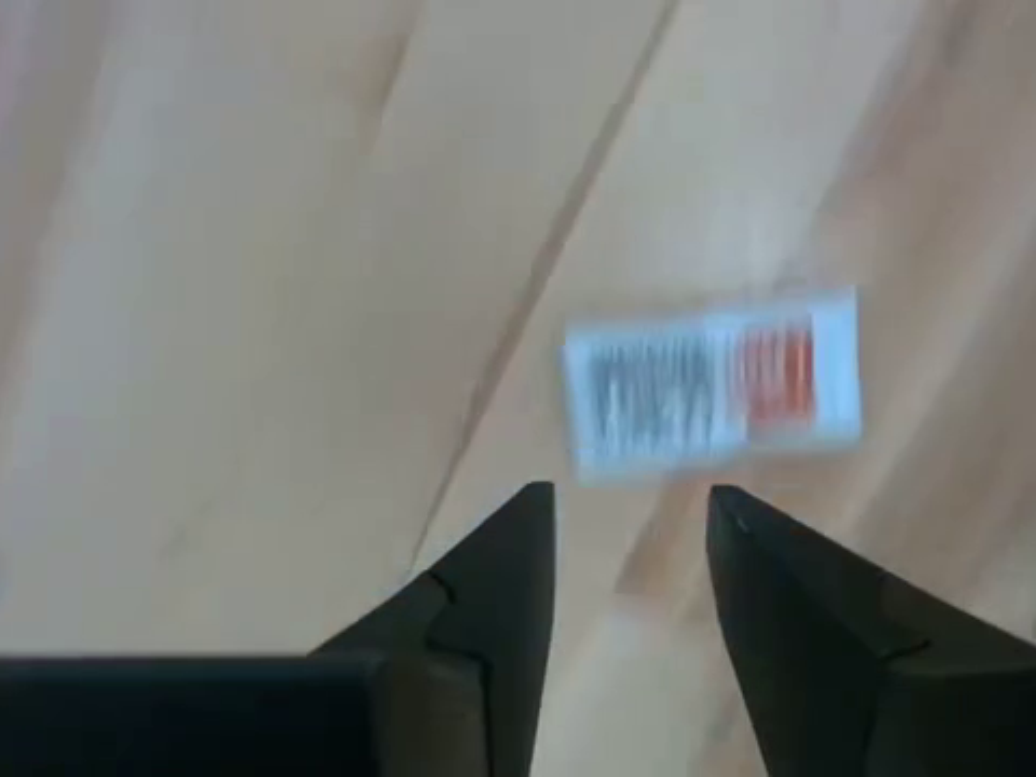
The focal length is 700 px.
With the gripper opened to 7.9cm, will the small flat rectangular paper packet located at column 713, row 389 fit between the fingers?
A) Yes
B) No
A
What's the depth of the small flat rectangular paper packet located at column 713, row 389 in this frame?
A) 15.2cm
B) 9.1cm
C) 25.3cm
A
